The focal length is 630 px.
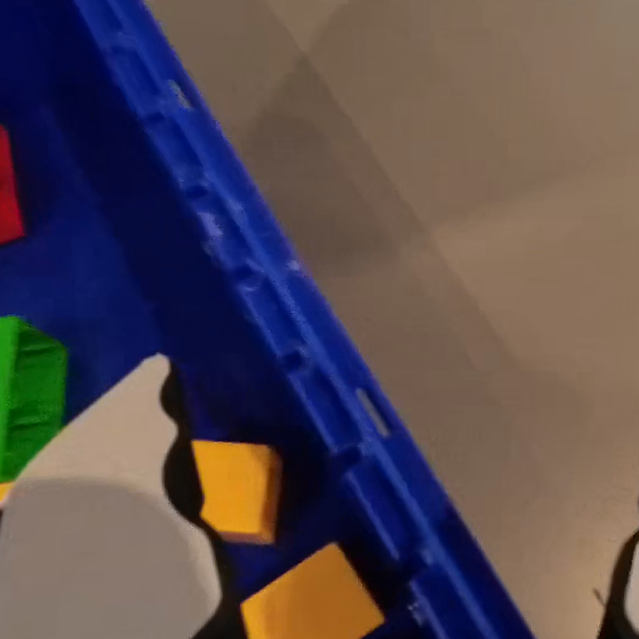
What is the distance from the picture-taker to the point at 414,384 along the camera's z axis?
0.875 ft

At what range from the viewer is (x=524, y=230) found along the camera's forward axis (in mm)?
292

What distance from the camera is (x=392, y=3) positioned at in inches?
14.32

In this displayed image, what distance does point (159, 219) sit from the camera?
0.314m

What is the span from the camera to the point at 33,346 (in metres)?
0.276

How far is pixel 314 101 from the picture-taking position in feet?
1.117
